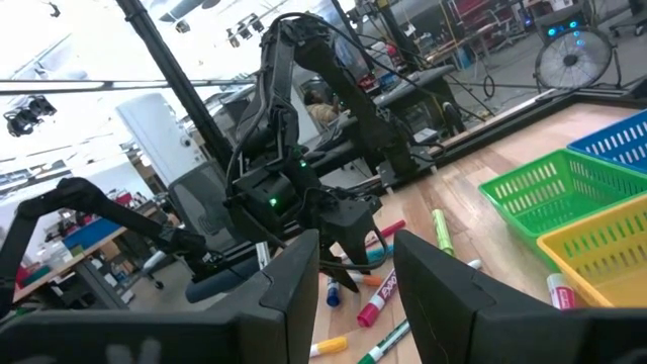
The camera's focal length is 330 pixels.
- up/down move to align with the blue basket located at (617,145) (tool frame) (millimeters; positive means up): -37
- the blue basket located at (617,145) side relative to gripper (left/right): right
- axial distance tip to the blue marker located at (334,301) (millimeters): 274
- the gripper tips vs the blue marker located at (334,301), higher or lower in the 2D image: higher
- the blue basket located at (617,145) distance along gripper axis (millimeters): 289
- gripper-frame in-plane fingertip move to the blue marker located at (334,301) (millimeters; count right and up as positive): (1, -256)
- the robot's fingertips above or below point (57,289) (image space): above
